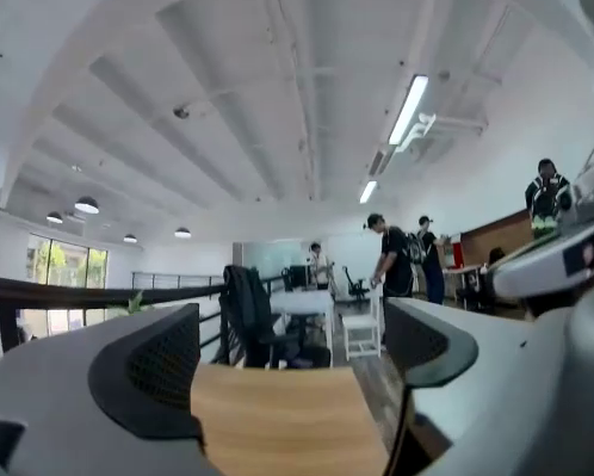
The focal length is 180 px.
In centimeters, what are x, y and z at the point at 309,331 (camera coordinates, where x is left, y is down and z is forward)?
(-23.0, 171.2, 315.4)

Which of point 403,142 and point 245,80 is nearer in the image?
point 245,80

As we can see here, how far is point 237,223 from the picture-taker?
249.48 inches

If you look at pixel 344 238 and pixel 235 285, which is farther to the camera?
pixel 344 238

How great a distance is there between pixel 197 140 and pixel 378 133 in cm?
364.1

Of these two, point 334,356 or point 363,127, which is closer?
point 334,356

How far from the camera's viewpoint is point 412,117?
1894mm

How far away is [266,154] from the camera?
3.722 m

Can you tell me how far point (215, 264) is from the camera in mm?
6186

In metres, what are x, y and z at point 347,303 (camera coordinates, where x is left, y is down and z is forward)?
(-1.480, 1.947, 5.116)

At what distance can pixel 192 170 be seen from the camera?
399.2 centimetres

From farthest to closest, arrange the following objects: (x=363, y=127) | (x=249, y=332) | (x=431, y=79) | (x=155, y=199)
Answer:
(x=155, y=199) > (x=363, y=127) > (x=431, y=79) > (x=249, y=332)

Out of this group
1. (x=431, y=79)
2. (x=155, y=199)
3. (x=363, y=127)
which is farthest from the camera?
(x=155, y=199)

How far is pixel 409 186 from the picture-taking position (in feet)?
15.190

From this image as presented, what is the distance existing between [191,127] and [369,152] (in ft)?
12.109

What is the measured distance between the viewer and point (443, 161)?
3.100m

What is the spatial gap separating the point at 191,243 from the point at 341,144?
602.7cm

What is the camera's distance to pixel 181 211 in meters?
6.148

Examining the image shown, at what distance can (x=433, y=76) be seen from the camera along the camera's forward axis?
4.689 feet

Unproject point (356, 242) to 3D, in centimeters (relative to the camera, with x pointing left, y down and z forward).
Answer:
(-187.2, 17.0, 558.8)

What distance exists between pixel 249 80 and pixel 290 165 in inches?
93.15

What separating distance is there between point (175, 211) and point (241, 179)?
3348 millimetres

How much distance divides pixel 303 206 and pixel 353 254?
2.292 meters
